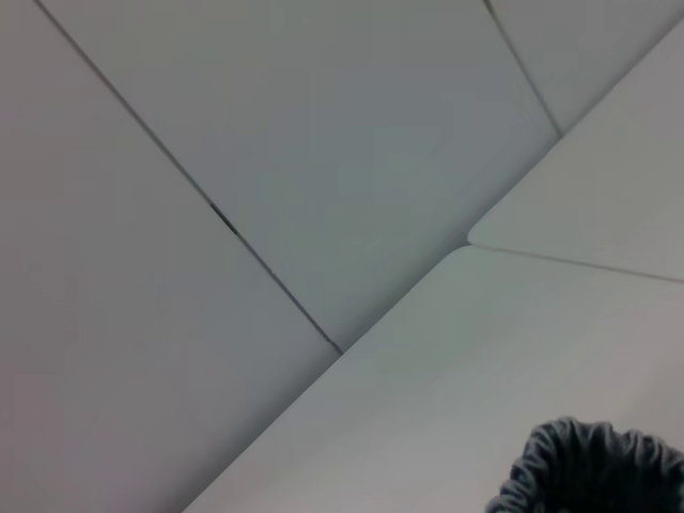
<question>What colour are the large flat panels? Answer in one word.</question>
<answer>Grey</answer>
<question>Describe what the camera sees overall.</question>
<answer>The view is mostly plain, pale grey panels, with thin seams between them and a diagonal edge where two surfaces meet. A dark, gathered piece of fabric pokes into the bottom right corner.</answer>
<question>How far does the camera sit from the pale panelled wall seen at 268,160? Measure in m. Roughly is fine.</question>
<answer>0.68m.</answer>
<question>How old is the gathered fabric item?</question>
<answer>The photo doesn't show how old it is, so I can't tell.</answer>
